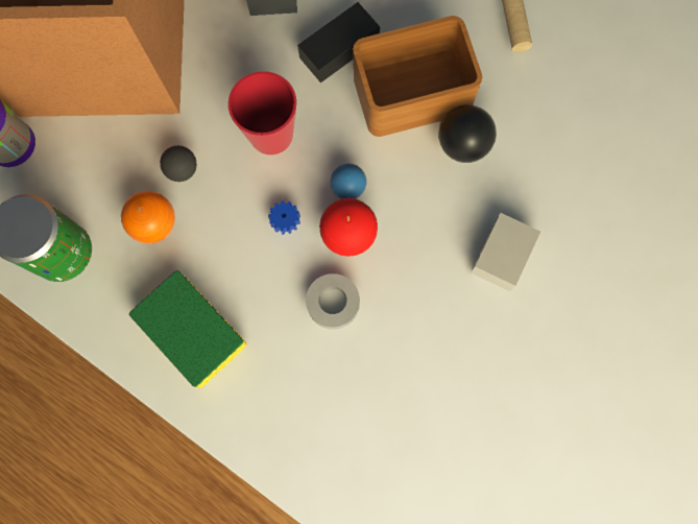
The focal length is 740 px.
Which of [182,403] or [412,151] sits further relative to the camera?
[412,151]

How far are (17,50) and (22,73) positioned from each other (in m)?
0.05

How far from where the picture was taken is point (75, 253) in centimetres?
82.0

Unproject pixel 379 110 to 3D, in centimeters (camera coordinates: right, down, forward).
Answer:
(3.4, -16.9, 82.7)

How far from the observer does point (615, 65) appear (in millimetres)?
915

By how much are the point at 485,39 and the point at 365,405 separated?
1.553ft

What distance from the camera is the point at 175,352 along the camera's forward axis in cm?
81.0

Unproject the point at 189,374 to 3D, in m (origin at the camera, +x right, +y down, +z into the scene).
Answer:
(-0.174, 0.122, 0.804)

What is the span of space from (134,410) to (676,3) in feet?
4.02

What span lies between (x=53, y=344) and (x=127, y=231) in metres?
0.85

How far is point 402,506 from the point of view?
804 millimetres

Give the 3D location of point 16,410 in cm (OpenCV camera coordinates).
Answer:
(-69.5, 31.1, 153.7)

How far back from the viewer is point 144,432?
5.004ft

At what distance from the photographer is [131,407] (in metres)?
1.54

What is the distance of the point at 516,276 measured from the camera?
2.704ft

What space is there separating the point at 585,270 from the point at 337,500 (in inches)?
15.09

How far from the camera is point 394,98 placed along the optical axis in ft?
2.97

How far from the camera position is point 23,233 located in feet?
2.50

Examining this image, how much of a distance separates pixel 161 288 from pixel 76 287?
0.11m
